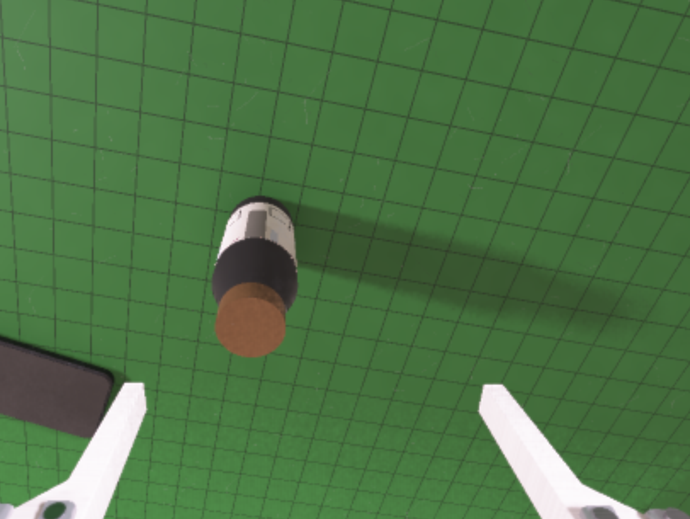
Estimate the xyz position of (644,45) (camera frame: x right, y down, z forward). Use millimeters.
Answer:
(164, -121, 281)

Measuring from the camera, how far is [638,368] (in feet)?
1.267

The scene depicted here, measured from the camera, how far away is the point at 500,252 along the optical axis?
12.84 inches

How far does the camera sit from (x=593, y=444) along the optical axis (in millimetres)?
418

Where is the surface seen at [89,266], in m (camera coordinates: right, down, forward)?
(-0.179, 0.005, 0.286)

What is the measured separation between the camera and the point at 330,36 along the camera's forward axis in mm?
252

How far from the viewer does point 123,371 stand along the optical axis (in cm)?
32.6

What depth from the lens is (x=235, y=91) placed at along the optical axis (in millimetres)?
255

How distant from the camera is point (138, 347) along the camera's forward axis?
0.319 metres

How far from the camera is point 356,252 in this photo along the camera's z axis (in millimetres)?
311
